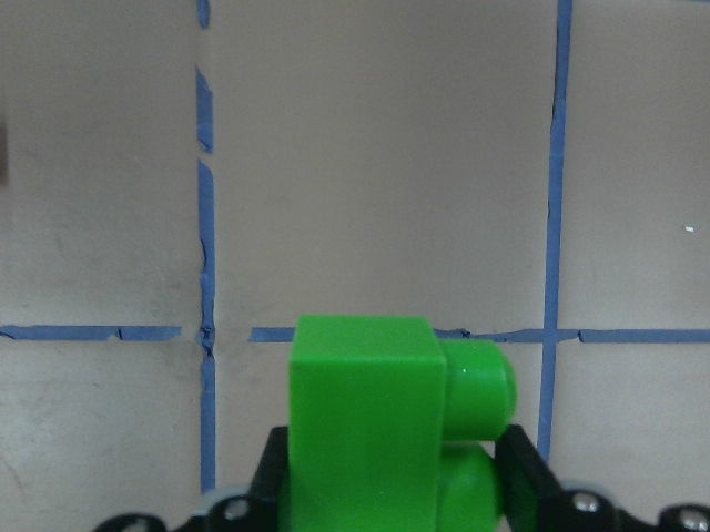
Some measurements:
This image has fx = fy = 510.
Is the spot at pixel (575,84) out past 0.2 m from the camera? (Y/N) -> Y
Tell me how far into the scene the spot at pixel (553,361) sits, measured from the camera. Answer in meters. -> Around 0.367 m.
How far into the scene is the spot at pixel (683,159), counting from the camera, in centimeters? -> Around 36.0 cm.
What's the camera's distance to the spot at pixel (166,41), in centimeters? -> I'd say 32.3 cm.
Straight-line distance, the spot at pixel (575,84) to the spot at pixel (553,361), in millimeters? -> 194 mm or so.
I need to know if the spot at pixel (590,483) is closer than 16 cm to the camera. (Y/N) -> N
